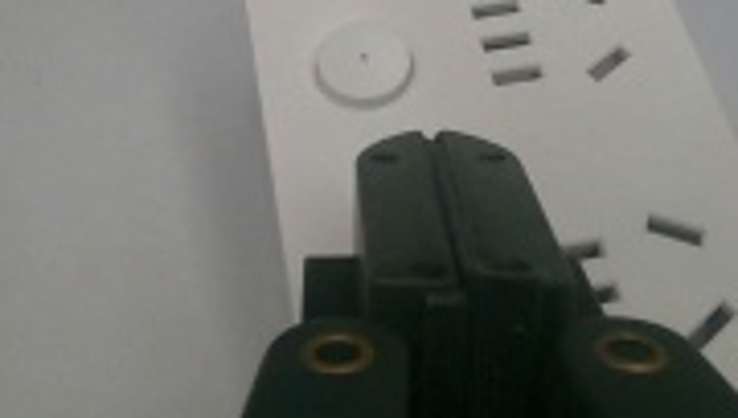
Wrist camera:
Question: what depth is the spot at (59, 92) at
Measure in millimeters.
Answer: 173 mm

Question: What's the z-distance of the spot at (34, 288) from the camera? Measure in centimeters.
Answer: 15.5 cm

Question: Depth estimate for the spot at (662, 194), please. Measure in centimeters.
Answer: 12.8 cm

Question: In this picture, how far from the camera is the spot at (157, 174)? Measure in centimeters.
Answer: 16.5 cm

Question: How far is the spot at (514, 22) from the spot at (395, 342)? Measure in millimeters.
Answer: 84 mm

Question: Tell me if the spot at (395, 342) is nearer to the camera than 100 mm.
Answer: Yes

